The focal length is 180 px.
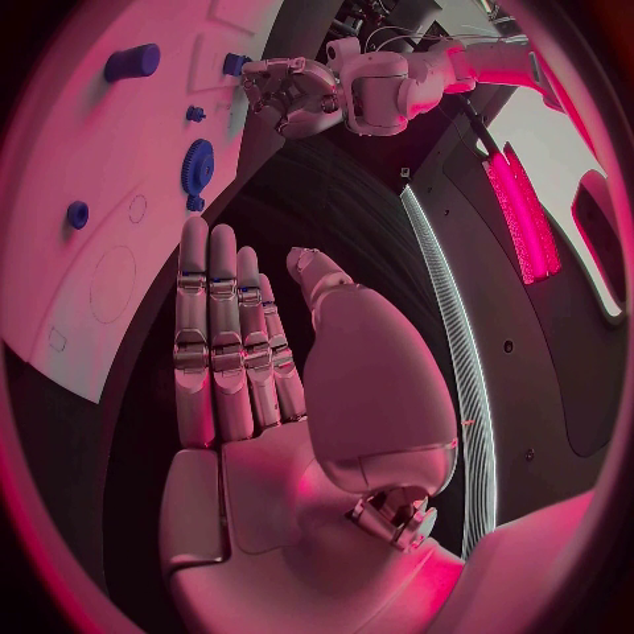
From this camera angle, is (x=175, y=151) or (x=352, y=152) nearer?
(x=175, y=151)

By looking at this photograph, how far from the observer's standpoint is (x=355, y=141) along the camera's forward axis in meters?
1.891

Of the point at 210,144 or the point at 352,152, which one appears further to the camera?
the point at 352,152

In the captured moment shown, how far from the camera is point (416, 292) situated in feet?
4.092

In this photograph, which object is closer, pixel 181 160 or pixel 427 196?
pixel 181 160

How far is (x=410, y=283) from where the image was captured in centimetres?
124.2

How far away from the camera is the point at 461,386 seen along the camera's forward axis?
995mm

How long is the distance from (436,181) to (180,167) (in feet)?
8.108

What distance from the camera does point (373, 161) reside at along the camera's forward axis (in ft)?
6.700

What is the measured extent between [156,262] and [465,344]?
5.427 feet

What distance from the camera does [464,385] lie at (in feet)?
3.208

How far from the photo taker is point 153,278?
0.601 ft

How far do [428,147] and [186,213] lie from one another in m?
2.869

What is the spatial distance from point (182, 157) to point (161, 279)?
15.2 cm

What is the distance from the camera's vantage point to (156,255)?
0.174 metres

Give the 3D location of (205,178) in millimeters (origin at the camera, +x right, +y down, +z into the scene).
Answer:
(-146, -152, 190)

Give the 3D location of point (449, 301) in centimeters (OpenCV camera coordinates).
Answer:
(119.5, -10.9, 127.0)

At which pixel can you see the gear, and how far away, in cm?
(198,167), 16.9 cm

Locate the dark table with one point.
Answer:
[332,213]
